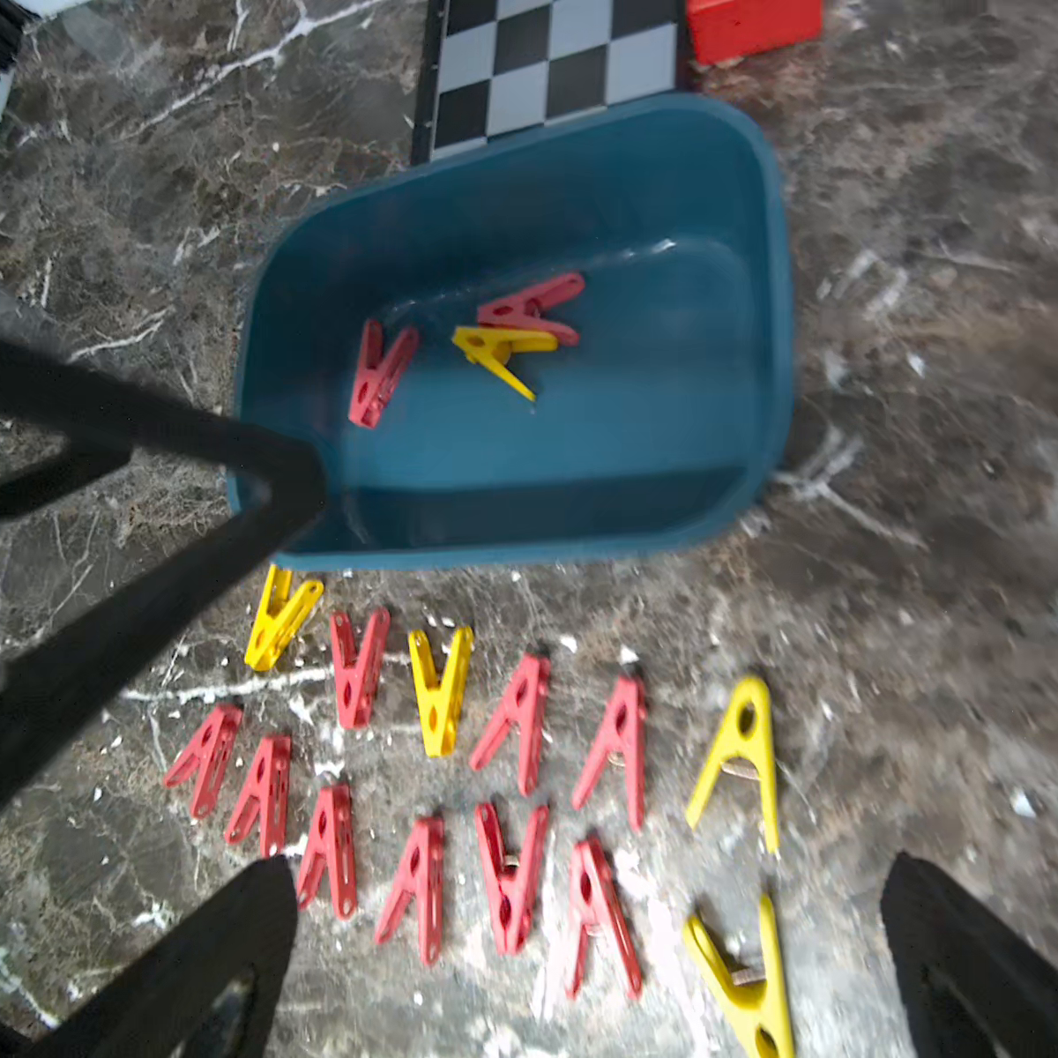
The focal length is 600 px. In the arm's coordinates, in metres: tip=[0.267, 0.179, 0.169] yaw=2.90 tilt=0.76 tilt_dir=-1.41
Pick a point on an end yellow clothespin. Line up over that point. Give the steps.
End yellow clothespin: pixel (437, 689)
Spot straight below the gripper: (716, 769)
Error right in the picture ≈ -0.131 m
Error up in the picture ≈ 0.026 m
Picture right, in the arm's axes = (cos(yaw), sin(yaw)) = (cos(2.90), sin(2.90)) = (-0.971, 0.239)
Picture up, in the arm's axes = (-sin(yaw), cos(yaw)) = (-0.239, -0.971)
Move = error right × picture right + error up × picture up = -0.131 × (-0.971, 0.239) + 0.026 × (-0.239, -0.971) = (0.121, -0.057) m
New position = tip + move = (0.267, 0.179) + (0.121, -0.057) = (0.388, 0.122) m
Length of the move = √(0.121² + (-0.057)²) = 0.134 m
Lined up already (within 0.02 m)? 0.134 ≥ 0.02, so no
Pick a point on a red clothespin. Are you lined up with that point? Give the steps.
Red clothespin: pixel (214, 740)
Spot straight below the gripper: (716, 769)
Error right in the picture ≈ -0.266 m
Error up in the picture ≈ -0.001 m
Picture right, in the arm's axes = (cos(yaw), sin(yaw)) = (cos(2.90), sin(2.90)) = (-0.971, 0.239)
Picture up, in the arm's axes = (-sin(yaw), cos(yaw)) = (-0.239, -0.971)
Move = error right × picture right + error up × picture up = -0.266 × (-0.971, 0.239) + (-0.001) × (-0.239, -0.971) = (0.259, -0.063) m
New position = tip + move = (0.267, 0.179) + (0.259, -0.063) = (0.526, 0.116) m
Length of the move = √(0.259² + (-0.063)²) = 0.267 m
Lined up (within 0.02 m)? 0.267 ≥ 0.02, so no
